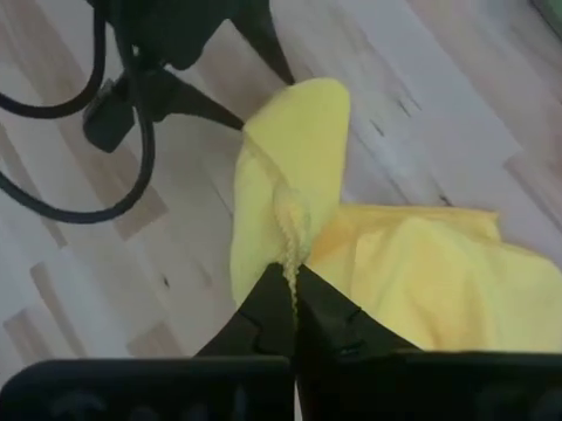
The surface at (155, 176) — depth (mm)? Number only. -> 318
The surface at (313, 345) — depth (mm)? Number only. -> 75
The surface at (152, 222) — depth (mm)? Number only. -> 314
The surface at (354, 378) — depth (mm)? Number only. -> 56
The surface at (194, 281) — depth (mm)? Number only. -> 308
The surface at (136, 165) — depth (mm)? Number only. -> 320
